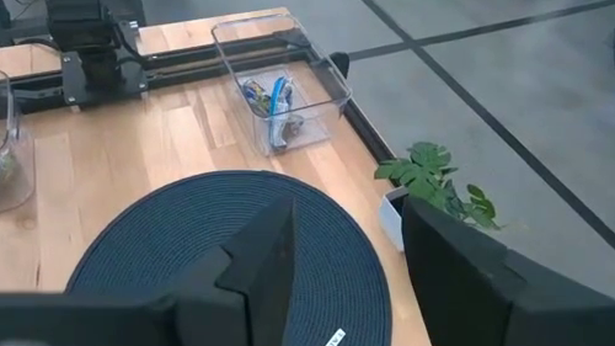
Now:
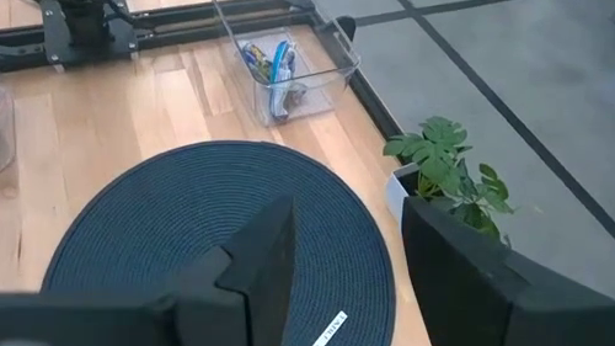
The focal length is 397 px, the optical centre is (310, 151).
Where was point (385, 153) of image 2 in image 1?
[376, 177]
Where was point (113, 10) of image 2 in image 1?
[126, 54]
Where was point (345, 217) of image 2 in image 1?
[341, 239]
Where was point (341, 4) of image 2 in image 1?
[339, 39]
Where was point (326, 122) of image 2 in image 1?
[322, 150]
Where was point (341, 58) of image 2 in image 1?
[335, 90]
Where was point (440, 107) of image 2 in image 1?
[442, 134]
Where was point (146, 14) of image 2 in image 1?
[155, 56]
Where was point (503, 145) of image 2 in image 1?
[506, 170]
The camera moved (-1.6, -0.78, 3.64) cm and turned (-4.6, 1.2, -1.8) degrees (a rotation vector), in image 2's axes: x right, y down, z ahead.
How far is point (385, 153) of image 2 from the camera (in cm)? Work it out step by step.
In image 1: (376, 177)
Lens distortion: small
Without the rotation = (376, 177) rotated by (4.6, -1.2, 1.8) degrees = (367, 147)
Parallax in x = 367 − 385 = -18 px
Pixels from centre = 367 − 310 = 57 px
Depth = (focal length × move right − pixels from centre × move ahead) ÷ parallax = (397 × (-1.6) − 57 × 3.64) ÷ (-18) = (-635.2 − 207.48) ÷ (-18) = -842.68 ÷ (-18) = 46.8 cm
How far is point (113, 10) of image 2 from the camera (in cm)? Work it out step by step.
In image 1: (126, 54)
Lens distortion: small
Without the rotation = (126, 54) rotated by (4.6, -1.2, 1.8) degrees = (115, 12)
Parallax in x = 115 − 113 = 2 px, too small to triangulate
Depth by eye ≈ 61.7 cm
